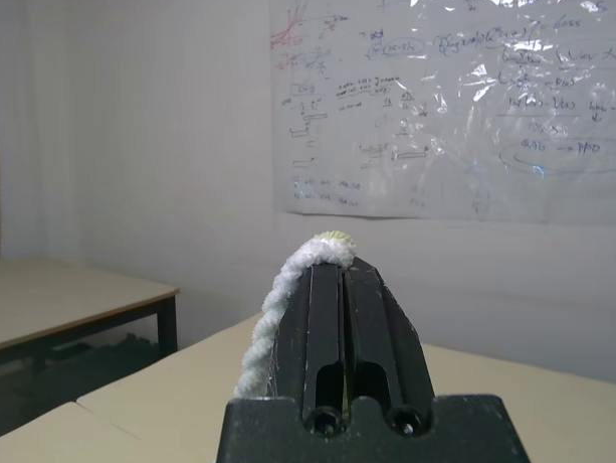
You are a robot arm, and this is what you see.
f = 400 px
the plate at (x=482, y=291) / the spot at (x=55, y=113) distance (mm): Not in view
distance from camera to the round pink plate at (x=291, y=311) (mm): No round pink plate in this image
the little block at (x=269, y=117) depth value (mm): Not in this picture
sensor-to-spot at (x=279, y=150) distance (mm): 1425
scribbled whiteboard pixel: (x=453, y=101)
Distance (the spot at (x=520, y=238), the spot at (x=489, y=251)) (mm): 85
